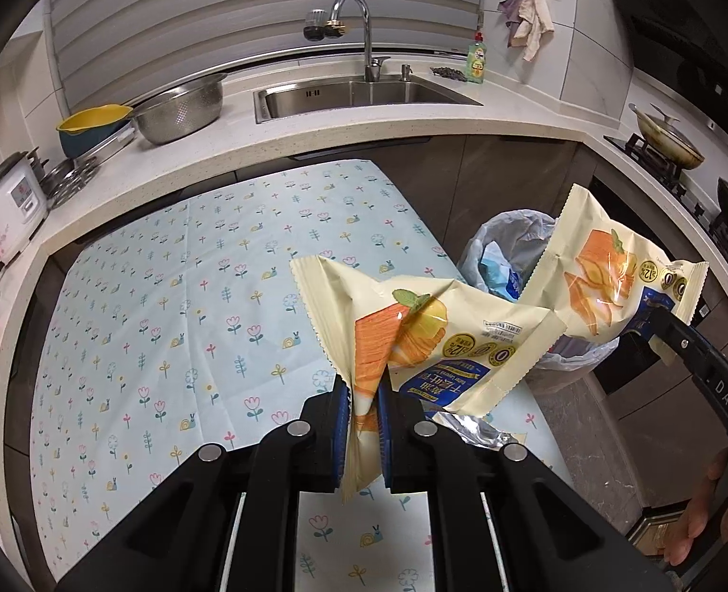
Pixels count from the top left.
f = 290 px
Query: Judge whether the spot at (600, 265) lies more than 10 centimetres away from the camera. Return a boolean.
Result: True
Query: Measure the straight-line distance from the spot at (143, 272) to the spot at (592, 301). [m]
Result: About 0.519 metres
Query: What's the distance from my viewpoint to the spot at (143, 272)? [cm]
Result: About 34.7 centimetres
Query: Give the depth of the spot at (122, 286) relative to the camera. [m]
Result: About 0.333 metres
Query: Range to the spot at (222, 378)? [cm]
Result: About 25.3 centimetres
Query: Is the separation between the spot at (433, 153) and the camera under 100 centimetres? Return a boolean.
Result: True
